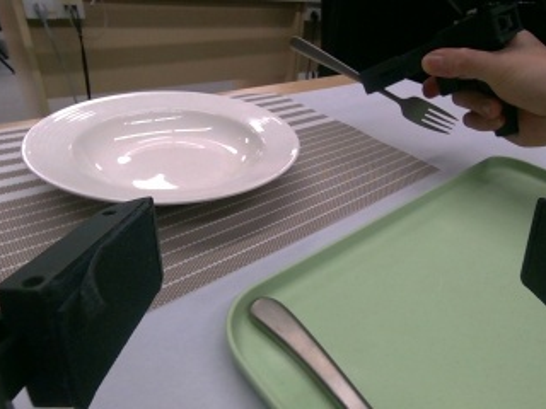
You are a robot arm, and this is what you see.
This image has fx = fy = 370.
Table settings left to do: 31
I want to know how far the surface at (398,224) is from the camera. Answer in a sentence.
=> In camera coordinates, the surface at (398,224) has a depth of 28.7 centimetres.
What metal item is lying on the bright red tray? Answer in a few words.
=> The tray is green, not red; a utensil with a metal handle.
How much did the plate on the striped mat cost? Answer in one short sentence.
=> I can't tell the plate's price from a photo.
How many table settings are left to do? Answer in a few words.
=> 31 table settings
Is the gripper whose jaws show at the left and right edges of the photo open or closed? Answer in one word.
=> Open
